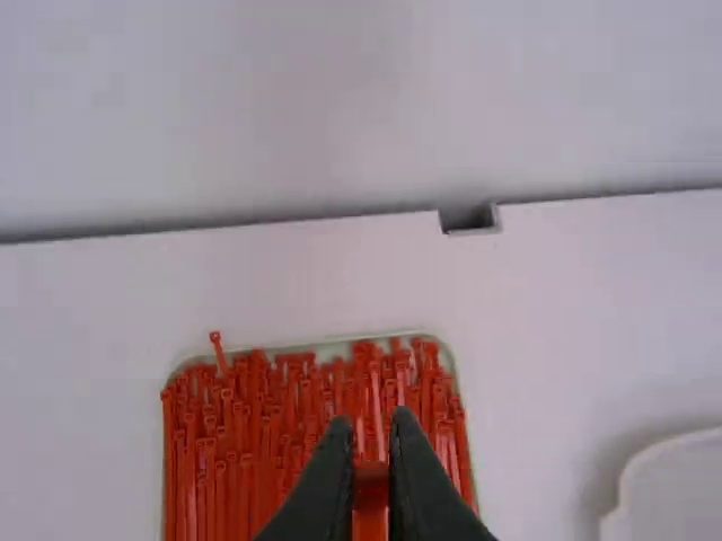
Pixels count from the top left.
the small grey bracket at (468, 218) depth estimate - 0.494 m
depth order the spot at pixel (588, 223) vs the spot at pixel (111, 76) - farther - the spot at pixel (588, 223)
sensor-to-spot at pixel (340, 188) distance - 0.444 m
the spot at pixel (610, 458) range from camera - 0.402 m
